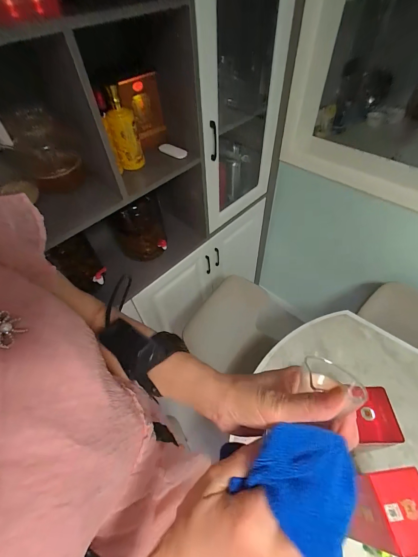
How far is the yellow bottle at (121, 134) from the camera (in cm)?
72.4
